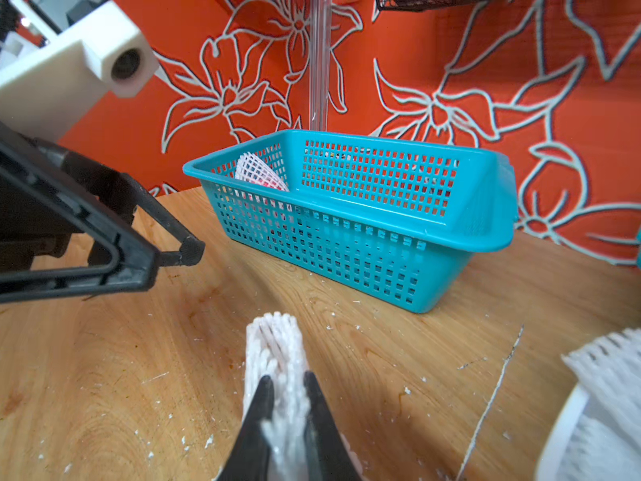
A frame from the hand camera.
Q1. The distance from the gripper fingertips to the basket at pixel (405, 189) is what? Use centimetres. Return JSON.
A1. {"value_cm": 40.0}

